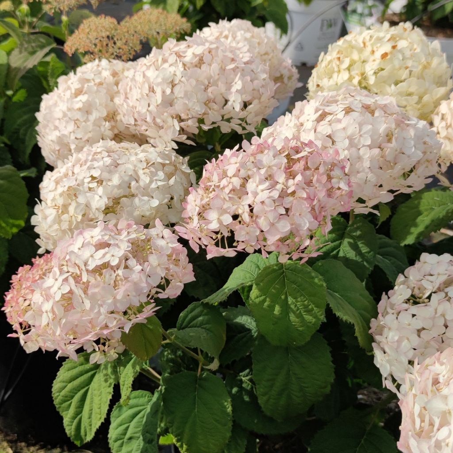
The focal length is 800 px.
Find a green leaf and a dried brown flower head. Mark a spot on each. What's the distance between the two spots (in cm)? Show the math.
Green leaf: pixel (82, 396), depth ≈ 75.7 cm
Dried brown flower head: pixel (124, 34), depth ≈ 91.5 cm
Gap in the image plane ≈ 38.2 cm
Depth gap = 91.5 - 75.7 = 15.8 cm
Total distance = sqrt(gap in the image plane^2 + depth gap^2) = sqrt(38.2^2 + 15.8^2) = 41.3 cm
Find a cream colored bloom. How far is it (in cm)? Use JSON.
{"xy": [111, 189], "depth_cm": 71.4}
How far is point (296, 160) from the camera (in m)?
0.655
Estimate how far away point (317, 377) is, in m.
0.717
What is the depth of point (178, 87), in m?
0.766
